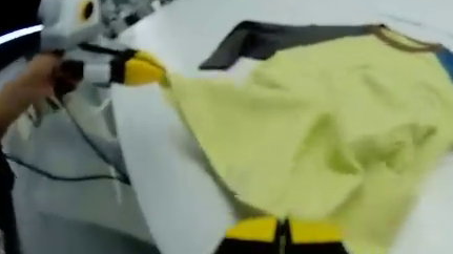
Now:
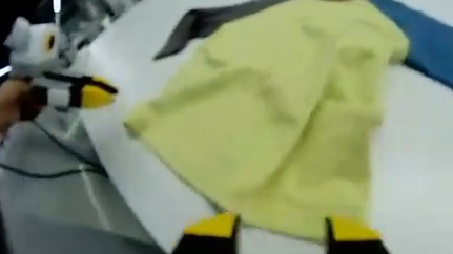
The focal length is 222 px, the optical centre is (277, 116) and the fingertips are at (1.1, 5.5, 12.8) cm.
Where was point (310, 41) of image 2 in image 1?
[370, 94]
